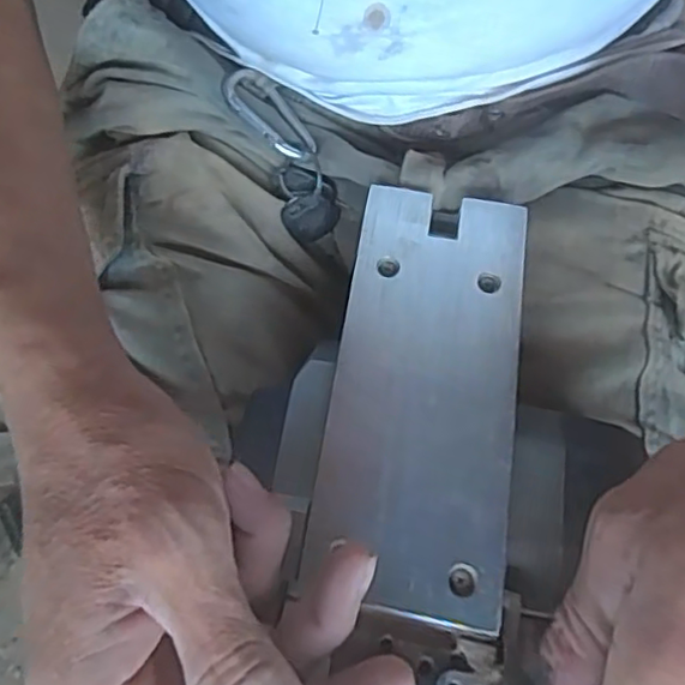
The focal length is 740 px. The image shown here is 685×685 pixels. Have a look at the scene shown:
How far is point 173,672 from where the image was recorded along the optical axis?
0.783ft

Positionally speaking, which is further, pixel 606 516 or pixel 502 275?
pixel 502 275

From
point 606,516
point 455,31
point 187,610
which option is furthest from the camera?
point 455,31

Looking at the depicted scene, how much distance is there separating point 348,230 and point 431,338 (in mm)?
91

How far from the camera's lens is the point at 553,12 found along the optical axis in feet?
1.055

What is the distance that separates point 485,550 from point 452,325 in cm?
8.9

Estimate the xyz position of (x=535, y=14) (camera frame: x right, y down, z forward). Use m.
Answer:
(0.089, -0.151, 0.318)

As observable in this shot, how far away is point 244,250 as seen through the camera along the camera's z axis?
36.6cm

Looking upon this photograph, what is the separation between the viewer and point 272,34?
1.077 feet

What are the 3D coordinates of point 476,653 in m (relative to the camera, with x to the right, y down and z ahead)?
(0.049, 0.110, 0.301)

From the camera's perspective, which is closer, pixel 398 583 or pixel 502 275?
pixel 398 583

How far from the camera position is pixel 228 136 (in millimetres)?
378

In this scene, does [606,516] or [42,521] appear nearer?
[42,521]

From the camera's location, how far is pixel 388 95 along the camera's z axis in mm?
363

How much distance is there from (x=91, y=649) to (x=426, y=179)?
238 mm

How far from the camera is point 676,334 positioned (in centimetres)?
39.1

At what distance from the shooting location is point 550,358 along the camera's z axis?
14.78 inches

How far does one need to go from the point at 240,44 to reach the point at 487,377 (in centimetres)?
20.8

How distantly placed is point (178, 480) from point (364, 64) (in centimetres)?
21.3

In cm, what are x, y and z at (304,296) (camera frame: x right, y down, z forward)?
(-2.1, -2.7, 39.0)

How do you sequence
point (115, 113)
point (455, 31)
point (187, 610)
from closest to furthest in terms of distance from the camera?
1. point (187, 610)
2. point (455, 31)
3. point (115, 113)

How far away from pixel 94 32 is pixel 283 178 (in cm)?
12.9

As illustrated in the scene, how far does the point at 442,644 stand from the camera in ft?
1.006
